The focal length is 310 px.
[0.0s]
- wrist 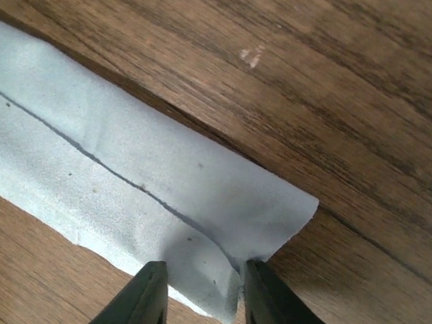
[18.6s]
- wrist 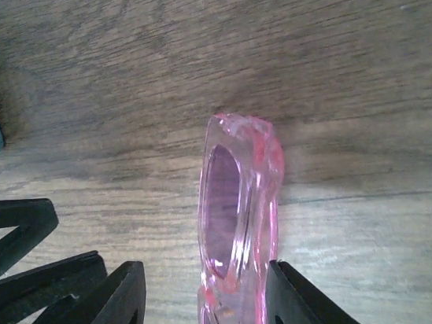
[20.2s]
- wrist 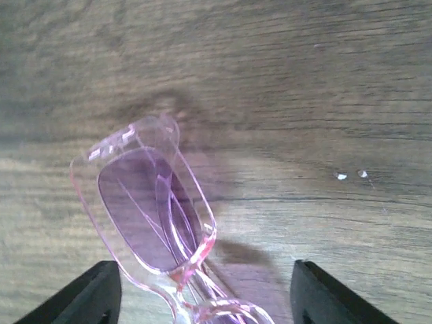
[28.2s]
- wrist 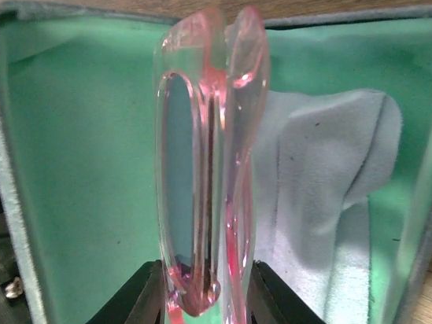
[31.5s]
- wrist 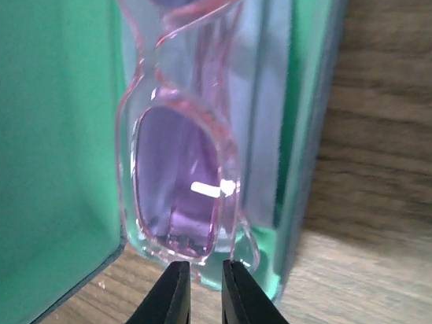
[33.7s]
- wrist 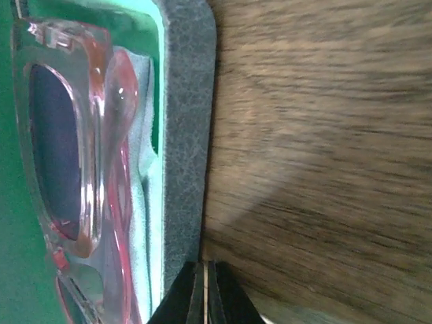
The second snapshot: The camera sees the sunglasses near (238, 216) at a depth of 0.131 meters.
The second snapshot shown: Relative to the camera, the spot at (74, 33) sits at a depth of 0.139 meters.
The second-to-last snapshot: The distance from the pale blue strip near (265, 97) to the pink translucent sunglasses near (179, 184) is 0.043 meters.
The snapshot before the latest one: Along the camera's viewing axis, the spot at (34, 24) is 0.083 meters out.
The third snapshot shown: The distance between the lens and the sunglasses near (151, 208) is 0.149 meters.
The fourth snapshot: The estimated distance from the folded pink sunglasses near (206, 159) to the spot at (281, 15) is 0.054 meters.
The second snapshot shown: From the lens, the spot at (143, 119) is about 0.140 meters away.
